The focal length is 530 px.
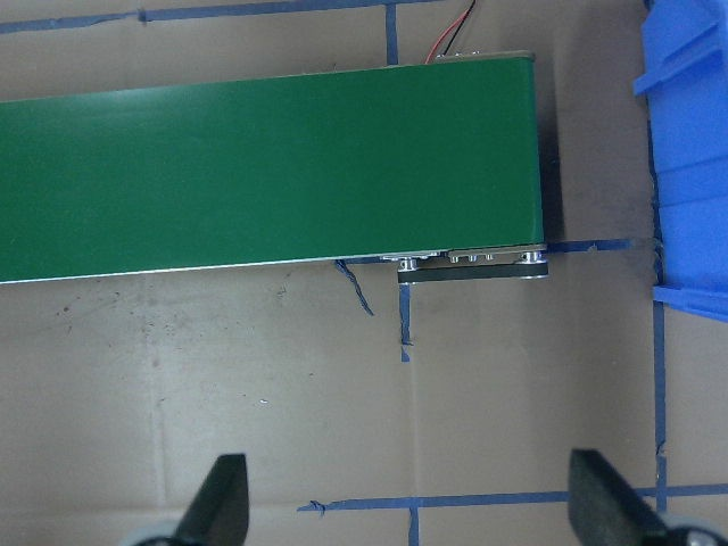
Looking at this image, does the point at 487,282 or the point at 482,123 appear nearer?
the point at 482,123

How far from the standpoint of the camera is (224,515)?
12.3 cm

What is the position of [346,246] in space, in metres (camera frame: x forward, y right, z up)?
(0.428, -0.016, 0.022)

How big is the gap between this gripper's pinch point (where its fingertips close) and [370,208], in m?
0.289

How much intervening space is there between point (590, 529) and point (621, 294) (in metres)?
0.410

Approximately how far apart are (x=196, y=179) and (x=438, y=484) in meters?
0.358

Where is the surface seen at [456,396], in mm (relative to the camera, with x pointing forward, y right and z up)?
(506, 86, -118)

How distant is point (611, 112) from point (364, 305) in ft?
0.952

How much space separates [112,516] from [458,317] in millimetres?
395

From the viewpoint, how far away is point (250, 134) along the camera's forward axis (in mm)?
429

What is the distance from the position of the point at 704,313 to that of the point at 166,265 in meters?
0.431

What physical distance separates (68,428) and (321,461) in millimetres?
252

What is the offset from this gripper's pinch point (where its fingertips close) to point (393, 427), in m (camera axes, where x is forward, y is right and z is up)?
(0.349, 0.014, -0.091)

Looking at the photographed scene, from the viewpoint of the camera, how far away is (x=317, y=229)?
0.429m

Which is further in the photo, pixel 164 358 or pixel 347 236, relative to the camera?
pixel 164 358

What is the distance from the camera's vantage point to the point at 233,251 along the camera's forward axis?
432 millimetres

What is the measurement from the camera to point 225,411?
1.686 feet

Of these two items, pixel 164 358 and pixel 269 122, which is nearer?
pixel 269 122

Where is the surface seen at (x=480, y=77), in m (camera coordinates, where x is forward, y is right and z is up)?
(0.419, 0.090, 0.155)

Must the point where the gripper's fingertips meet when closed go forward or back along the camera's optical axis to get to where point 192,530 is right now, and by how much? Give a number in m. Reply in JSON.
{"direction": "back", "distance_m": 0.050}

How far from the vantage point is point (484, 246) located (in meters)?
0.423

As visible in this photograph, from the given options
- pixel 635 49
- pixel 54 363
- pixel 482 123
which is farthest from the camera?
pixel 54 363

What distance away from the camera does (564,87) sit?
1.600ft

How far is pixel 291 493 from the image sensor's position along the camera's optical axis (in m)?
0.516

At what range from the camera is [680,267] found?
0.460m

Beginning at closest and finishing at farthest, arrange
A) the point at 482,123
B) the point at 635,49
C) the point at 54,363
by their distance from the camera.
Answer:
1. the point at 482,123
2. the point at 635,49
3. the point at 54,363

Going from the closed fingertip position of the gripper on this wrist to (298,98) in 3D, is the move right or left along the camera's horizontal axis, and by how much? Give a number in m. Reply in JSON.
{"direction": "left", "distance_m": 0.066}
